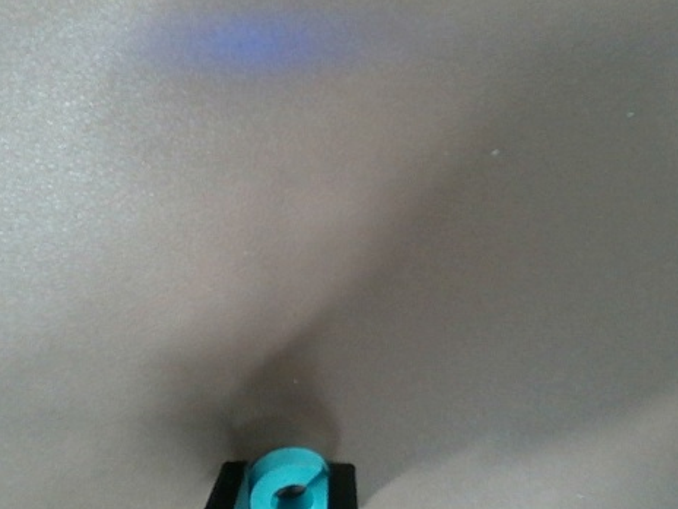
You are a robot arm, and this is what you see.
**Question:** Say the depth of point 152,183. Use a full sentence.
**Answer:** The scene depth at point 152,183 is 132 mm.

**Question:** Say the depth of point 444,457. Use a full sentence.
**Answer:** The scene depth at point 444,457 is 161 mm.

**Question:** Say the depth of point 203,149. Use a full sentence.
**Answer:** The scene depth at point 203,149 is 131 mm.

